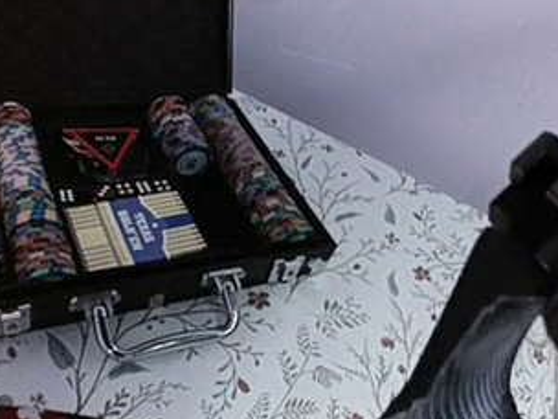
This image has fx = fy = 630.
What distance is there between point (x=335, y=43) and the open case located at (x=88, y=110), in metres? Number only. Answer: 0.29
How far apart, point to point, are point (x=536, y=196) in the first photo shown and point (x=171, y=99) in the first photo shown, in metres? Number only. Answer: 0.44
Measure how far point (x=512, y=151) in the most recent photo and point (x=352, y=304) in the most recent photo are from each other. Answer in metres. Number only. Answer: 0.29
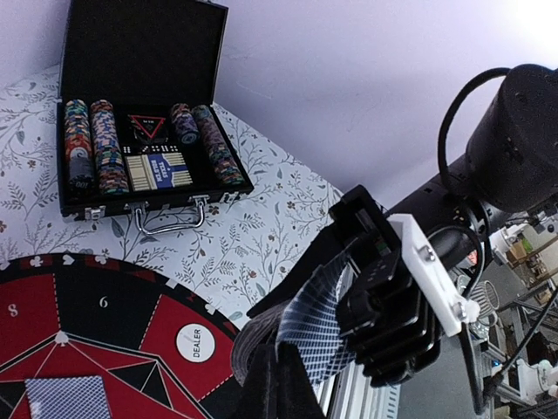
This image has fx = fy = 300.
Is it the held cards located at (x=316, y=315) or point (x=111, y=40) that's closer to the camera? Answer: held cards located at (x=316, y=315)
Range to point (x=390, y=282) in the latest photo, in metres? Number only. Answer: 0.09
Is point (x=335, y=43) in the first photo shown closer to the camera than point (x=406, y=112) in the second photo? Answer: No
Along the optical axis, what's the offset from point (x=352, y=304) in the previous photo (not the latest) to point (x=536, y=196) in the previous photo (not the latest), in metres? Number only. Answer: -0.34
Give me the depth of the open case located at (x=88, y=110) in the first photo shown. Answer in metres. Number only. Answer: 0.53
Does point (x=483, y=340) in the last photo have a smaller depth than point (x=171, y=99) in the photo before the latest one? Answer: No
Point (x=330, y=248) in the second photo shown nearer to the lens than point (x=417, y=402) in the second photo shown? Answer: Yes
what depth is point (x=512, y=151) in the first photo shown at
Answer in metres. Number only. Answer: 0.65
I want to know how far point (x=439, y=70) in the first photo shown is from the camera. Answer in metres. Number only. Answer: 0.64
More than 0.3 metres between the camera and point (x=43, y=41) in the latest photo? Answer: Yes
